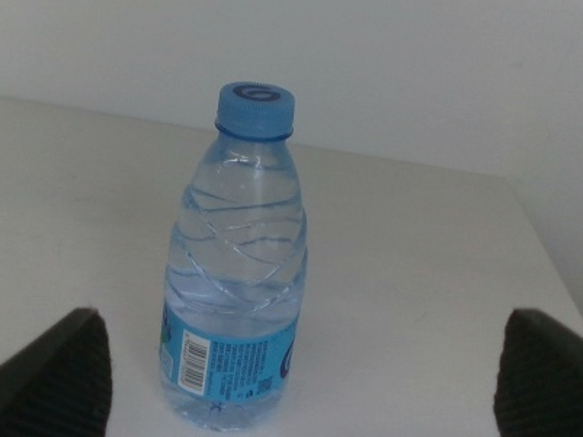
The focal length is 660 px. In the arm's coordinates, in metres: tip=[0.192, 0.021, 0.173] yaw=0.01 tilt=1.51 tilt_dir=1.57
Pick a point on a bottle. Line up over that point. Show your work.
Bottle: pixel (237, 250)
Spot straight below the gripper: below the image
Error right in the image ~ -0.013 m
Error up in the image ~ 0.141 m
Image right, in the arm's axes = (cos(yaw), sin(yaw)) = (cos(0.01), sin(0.01)) = (1.000, 0.010)
Image up, in the arm's axes = (-sin(yaw), cos(yaw)) = (-0.010, 1.000)
Move = error right * image right + error up * image up = -0.013 * (1.000, 0.010) + 0.141 * (-0.010, 1.000) = (-0.014, 0.141) m
Goal = tip + move = (0.192, 0.021) + (-0.014, 0.141) = (0.178, 0.162) m
Length of the move = sqrt((-0.014)**2 + 0.141**2) = 0.142 m
Lined up to begin with (within 0.02 m)? 0.142 >= 0.02, so no
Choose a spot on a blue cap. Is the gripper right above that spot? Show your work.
Blue cap: pixel (256, 103)
Spot straight below the gripper: below the image
Error right in the image ~ -0.013 m
Error up in the image ~ 0.158 m
Image right, in the arm's axes = (cos(yaw), sin(yaw)) = (cos(0.01), sin(0.01)) = (1.000, 0.010)
Image up, in the arm's axes = (-sin(yaw), cos(yaw)) = (-0.010, 1.000)
Move = error right * image right + error up * image up = -0.013 * (1.000, 0.010) + 0.158 * (-0.010, 1.000) = (-0.015, 0.158) m
Goal = tip + move = (0.192, 0.021) + (-0.015, 0.158) = (0.177, 0.179) m
Length of the move = sqrt((-0.015)**2 + 0.158**2) = 0.159 m
Lined up (within 0.02 m)? 0.159 >= 0.02, so no
